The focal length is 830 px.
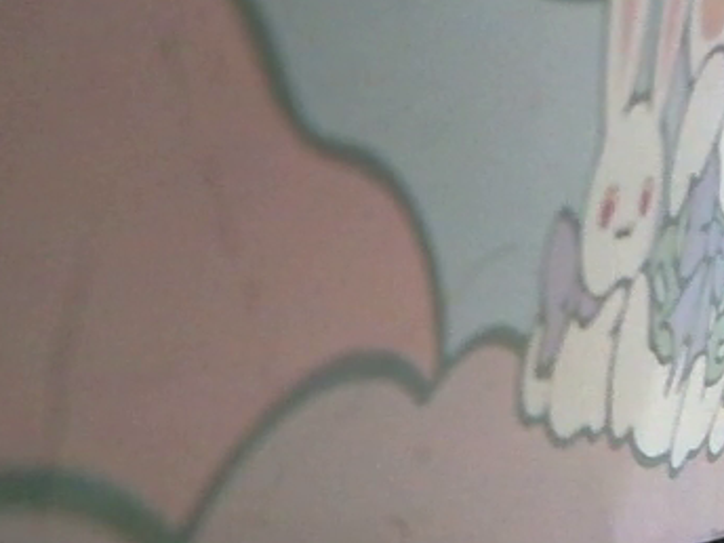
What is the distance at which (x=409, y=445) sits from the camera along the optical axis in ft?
0.21

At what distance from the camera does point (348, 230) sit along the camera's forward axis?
54 millimetres

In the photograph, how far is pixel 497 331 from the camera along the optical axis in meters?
0.07

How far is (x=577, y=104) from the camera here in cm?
6.5

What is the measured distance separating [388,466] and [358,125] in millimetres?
26

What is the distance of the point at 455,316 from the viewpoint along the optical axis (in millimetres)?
62

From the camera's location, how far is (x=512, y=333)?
6.7 cm

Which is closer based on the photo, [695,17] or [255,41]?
[255,41]

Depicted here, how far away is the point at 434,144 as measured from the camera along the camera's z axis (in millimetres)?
57

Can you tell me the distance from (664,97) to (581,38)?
1.4 centimetres

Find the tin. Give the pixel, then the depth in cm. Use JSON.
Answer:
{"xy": [251, 154], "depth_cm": 4.8}

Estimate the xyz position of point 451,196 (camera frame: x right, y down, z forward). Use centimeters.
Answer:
(0.6, -0.5, 5.9)

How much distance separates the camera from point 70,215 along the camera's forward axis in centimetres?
4.3

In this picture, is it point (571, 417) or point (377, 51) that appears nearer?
point (377, 51)

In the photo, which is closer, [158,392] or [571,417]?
[158,392]

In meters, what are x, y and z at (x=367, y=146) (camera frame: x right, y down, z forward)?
(0.000, -0.008, 0.053)
